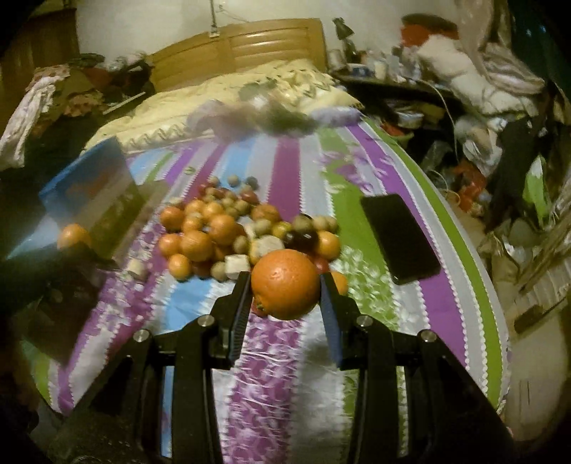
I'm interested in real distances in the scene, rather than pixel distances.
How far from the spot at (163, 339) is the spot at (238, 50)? approx. 1.826 metres
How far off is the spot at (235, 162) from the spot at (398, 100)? approx. 1.049 metres
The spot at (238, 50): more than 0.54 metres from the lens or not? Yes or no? yes
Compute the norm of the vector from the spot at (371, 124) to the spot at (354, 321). approx. 0.709 metres
